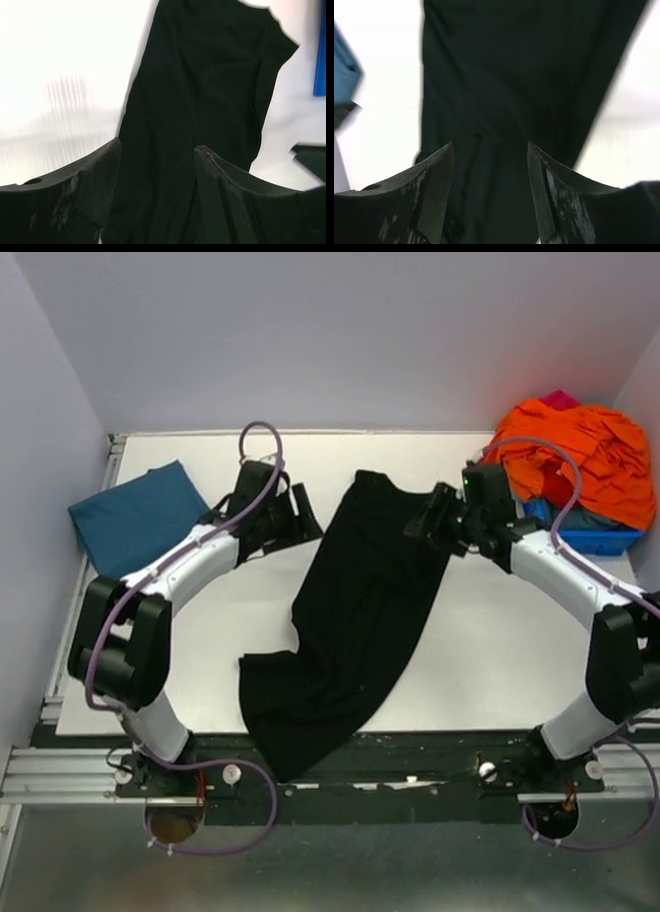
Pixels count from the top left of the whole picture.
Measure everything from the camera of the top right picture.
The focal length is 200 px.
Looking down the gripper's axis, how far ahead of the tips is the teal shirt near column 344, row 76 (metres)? The teal shirt near column 344, row 76 is 0.272 metres ahead.
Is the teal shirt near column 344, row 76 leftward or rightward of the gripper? The answer is left.
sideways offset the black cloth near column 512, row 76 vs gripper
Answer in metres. About 0.023 metres to the right.
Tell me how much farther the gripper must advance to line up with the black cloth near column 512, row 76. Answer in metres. It's 0.105 metres.
